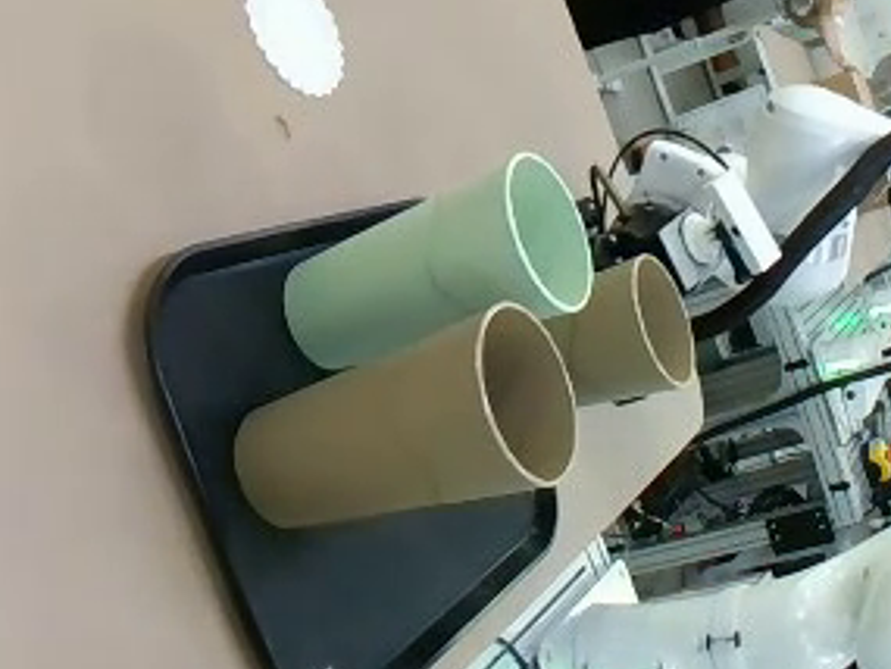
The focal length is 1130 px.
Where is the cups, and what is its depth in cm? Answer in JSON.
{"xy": [439, 273], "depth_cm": 57.5}
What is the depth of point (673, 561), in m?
2.756
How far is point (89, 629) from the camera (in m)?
0.450
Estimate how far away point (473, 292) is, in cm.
57.3
